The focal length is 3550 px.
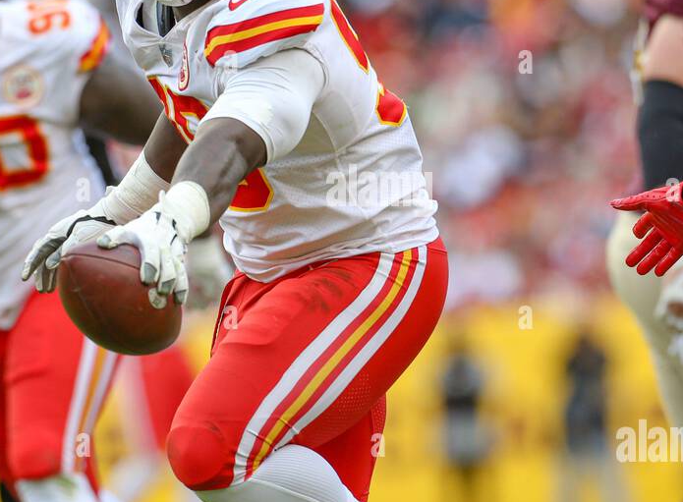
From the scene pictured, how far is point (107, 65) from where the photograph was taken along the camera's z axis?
9834 mm

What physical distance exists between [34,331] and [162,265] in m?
3.42

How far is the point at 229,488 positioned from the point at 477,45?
18.0m

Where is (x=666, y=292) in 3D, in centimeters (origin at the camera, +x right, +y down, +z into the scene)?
(82, 10, 896)

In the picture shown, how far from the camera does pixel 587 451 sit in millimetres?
19694

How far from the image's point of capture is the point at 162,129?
802 cm

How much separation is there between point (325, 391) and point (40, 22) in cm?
299

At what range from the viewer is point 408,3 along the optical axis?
2536 centimetres

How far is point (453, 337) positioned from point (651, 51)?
10766mm

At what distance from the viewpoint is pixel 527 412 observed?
66.8 feet

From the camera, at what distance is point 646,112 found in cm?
912

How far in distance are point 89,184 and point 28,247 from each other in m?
0.33

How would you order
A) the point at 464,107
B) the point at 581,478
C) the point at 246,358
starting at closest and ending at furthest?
the point at 246,358, the point at 581,478, the point at 464,107

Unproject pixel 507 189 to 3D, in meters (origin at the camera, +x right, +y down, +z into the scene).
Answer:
(1.11, -0.41, 23.74)

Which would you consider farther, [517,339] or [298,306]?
[517,339]

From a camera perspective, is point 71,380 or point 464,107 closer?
point 71,380

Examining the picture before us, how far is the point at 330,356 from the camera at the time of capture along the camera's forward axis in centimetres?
723

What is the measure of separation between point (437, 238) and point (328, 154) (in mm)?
521

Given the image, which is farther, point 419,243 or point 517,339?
point 517,339

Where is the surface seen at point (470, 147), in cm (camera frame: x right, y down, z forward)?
(87, -70, 2391)

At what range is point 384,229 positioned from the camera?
7640 millimetres

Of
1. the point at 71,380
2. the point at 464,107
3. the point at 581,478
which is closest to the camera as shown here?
the point at 71,380

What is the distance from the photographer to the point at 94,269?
6.54 meters
